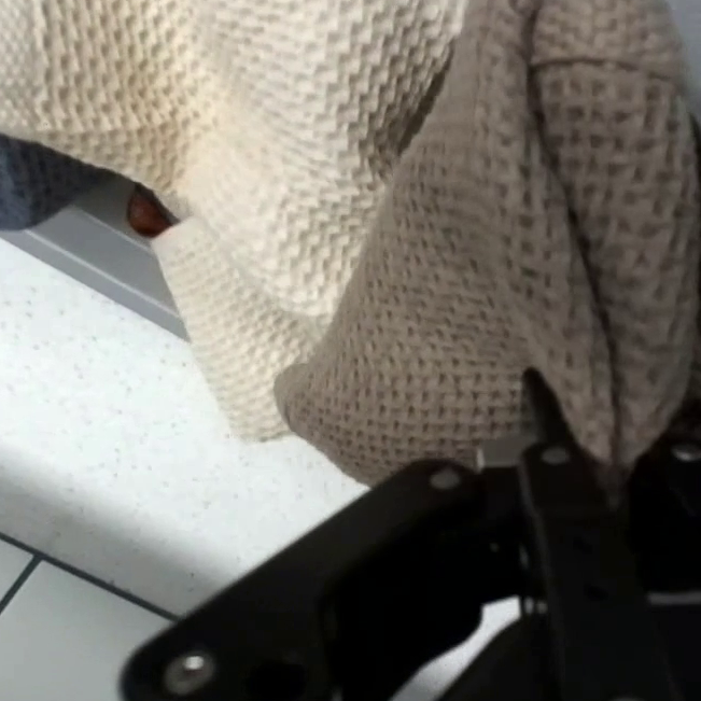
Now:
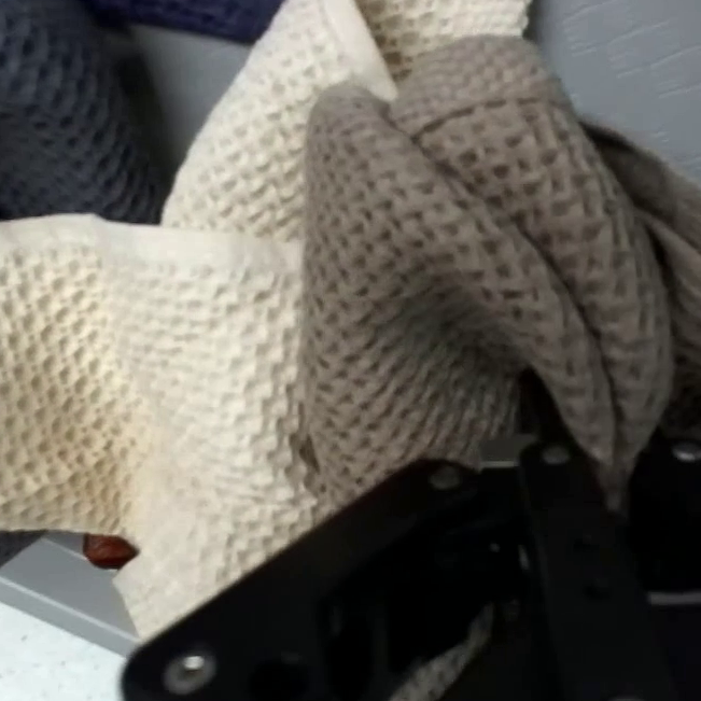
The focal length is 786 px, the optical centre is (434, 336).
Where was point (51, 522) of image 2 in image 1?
[117, 164]
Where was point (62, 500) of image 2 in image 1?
[130, 147]
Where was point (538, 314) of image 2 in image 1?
moved
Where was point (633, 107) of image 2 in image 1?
out of view
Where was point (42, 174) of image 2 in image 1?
out of view
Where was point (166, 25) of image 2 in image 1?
out of view
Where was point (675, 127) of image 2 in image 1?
out of view
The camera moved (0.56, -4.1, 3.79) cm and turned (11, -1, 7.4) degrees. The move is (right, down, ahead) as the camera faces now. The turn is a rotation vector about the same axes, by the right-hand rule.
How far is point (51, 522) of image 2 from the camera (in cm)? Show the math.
In image 1: (117, 164)
Lens distortion: small
Without the rotation = (117, 164) rotated by (-11, 1, -7.4) degrees = (129, 358)
Parallax in y = 358 - 522 = -164 px
Pixels from centre = 358 - 336 = 22 px
Depth = (focal length * move down - pixels from centre * move ahead) / parallax = (786 * (-4.1) - 22 * 3.79) / (-164) = (-3222.6 - 83.38) / (-164) = -3305.98 / (-164) = 20.2 cm
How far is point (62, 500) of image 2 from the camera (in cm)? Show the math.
In image 1: (130, 147)
Lens distortion: small
Without the rotation = (130, 147) rotated by (-11, 1, -7.4) degrees = (141, 340)
Parallax in y = 340 - 500 = -160 px
Pixels from centre = 340 - 336 = 4 px
Depth = (focal length * move down - pixels from centre * move ahead) / parallax = (786 * (-4.1) - 4 * 3.79) / (-160) = (-3222.6 - 15.16) / (-160) = -3237.76 / (-160) = 20.2 cm
